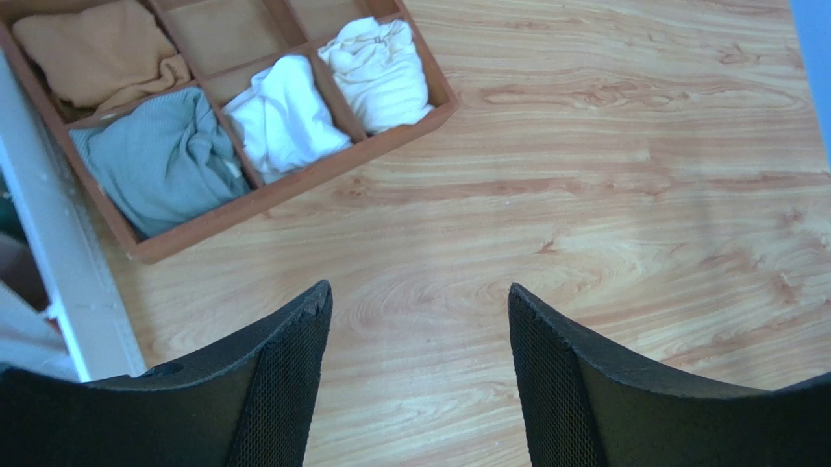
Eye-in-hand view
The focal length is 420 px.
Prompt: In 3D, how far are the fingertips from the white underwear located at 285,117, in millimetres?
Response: 220 millimetres

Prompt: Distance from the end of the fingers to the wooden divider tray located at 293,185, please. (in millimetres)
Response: 185 millimetres

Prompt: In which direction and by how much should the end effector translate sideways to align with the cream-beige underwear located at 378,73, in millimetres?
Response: left: 34 millimetres

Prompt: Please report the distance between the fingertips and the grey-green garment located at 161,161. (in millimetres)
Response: 211 millimetres

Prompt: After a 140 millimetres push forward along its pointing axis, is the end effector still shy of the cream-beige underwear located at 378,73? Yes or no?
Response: yes

